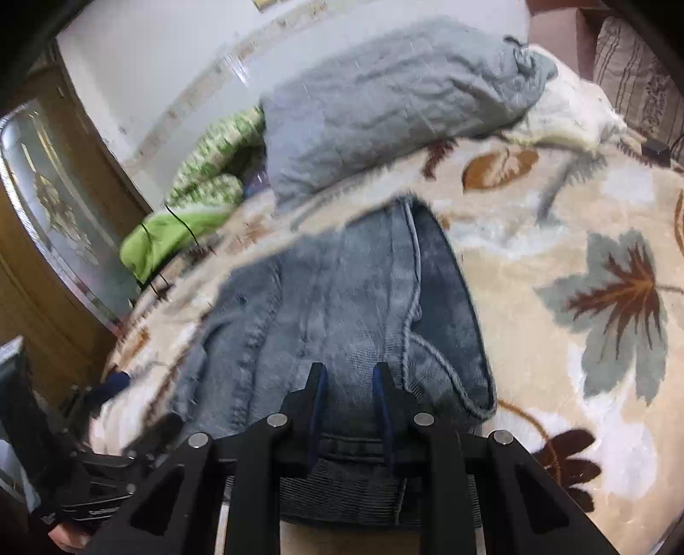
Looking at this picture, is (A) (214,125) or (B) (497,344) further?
(A) (214,125)

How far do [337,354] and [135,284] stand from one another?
1.23m

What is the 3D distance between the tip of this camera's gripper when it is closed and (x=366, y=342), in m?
0.02

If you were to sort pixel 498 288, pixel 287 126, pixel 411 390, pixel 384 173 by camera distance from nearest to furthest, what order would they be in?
pixel 411 390, pixel 498 288, pixel 384 173, pixel 287 126

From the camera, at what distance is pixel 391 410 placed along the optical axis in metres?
0.08

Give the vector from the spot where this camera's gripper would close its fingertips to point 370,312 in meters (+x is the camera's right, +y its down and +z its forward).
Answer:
(0.012, -0.030, 0.014)

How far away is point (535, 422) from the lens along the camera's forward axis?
3.77 inches

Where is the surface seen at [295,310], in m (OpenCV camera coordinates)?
(-0.033, 0.006, 0.168)

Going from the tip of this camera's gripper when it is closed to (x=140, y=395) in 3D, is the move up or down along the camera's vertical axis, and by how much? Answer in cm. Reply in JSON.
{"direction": "down", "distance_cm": 10.7}

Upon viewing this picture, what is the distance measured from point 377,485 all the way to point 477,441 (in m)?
0.05

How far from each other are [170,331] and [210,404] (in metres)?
0.31

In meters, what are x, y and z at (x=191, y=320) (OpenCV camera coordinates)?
(-0.241, 0.030, 0.355)

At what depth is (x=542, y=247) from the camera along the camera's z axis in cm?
16.8

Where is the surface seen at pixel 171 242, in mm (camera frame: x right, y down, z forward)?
(-471, -157, 577)

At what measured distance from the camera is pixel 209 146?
1.827 ft

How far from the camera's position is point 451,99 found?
1.032 ft

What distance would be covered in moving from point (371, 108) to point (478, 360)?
17.68 inches

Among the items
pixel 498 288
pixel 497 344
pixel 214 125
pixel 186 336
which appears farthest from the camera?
pixel 214 125

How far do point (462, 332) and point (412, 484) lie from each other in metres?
0.08

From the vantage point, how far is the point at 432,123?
35.5cm

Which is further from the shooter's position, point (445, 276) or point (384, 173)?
point (384, 173)

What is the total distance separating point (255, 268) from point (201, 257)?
1.594 feet

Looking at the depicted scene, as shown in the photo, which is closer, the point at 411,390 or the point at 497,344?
the point at 411,390

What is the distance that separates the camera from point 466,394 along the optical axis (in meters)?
0.10

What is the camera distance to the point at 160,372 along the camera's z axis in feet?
0.98

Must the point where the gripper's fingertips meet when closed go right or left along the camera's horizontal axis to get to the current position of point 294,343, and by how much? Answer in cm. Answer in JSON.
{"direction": "left", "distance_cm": 3.2}

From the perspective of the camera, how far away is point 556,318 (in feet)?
0.42
